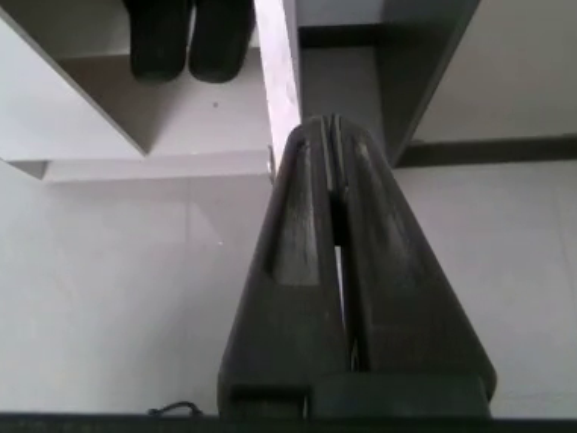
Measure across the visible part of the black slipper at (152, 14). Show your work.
True size ≈ 8.4 cm
Edge pixels: (129, 13), (188, 18)
Apparent size = √((188 − 129)² + (18 − 13)²) = 59 px
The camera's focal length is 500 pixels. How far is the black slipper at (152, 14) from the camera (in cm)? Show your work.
Distance from the camera = focal length × true size ÷ apparent size = 500 × 8.4 ÷ 59 = 71.2 cm
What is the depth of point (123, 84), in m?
0.97
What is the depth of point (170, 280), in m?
1.04
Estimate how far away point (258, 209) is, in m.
1.07
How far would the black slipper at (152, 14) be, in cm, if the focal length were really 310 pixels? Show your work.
Distance from the camera = focal length × true size ÷ apparent size = 310 × 8.4 ÷ 59 = 44.1 cm
